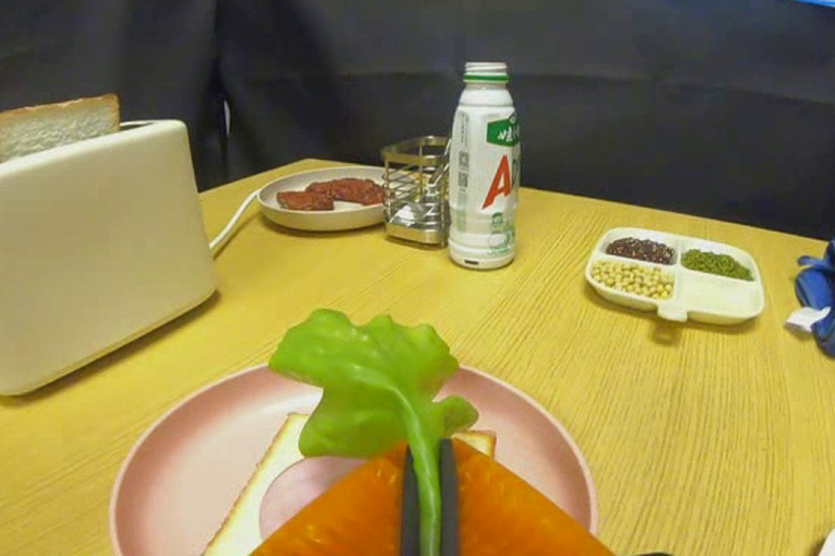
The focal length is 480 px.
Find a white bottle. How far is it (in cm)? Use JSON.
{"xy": [485, 169], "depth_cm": 36.2}
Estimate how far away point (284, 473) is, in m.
0.161
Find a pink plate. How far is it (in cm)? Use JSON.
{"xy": [181, 475], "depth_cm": 16.6}
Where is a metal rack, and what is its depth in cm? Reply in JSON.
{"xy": [417, 187], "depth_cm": 43.4}
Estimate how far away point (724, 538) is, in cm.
13.6
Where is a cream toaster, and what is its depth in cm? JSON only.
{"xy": [61, 251], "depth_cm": 21.9}
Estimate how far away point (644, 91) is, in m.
0.545
